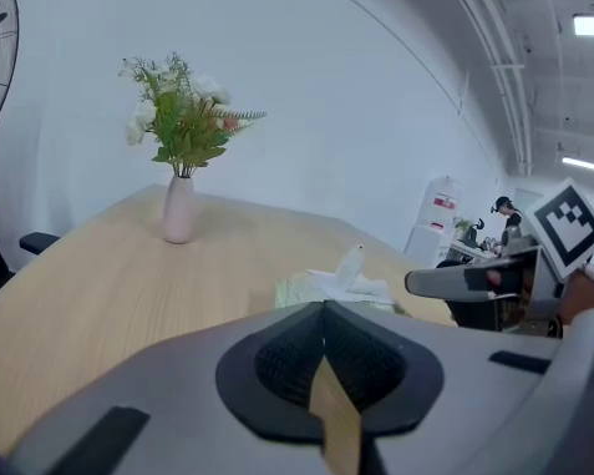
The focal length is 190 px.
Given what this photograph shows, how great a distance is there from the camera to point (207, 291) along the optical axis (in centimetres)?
25.4

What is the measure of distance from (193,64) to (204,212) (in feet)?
2.130

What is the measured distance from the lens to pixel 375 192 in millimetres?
1167

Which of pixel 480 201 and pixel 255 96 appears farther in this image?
pixel 480 201

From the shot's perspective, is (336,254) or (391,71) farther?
(391,71)

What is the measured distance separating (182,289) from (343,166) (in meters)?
0.990

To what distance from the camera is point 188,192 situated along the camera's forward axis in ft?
1.063

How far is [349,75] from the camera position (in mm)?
795

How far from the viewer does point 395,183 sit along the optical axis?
3.979 feet

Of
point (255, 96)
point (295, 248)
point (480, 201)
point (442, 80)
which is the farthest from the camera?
point (480, 201)

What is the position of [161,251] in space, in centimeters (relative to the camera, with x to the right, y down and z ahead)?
(-23.7, 2.9, 30.1)

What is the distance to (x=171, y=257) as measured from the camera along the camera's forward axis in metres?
0.296

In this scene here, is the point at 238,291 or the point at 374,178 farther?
the point at 374,178

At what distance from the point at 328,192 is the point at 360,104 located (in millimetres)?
571

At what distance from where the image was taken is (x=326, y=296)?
0.646 ft

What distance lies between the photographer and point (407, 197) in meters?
1.319

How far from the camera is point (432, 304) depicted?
35.1 cm

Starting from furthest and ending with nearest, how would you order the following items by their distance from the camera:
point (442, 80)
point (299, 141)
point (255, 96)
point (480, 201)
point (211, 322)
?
point (480, 201)
point (442, 80)
point (299, 141)
point (255, 96)
point (211, 322)

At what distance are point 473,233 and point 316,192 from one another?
9.514 ft

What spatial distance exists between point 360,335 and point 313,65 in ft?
3.646

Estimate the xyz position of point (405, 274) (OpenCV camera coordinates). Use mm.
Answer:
(312, 117, 492)

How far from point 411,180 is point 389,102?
2.057 ft

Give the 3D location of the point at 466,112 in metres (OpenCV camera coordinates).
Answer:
(1.860, -1.360, 1.299)
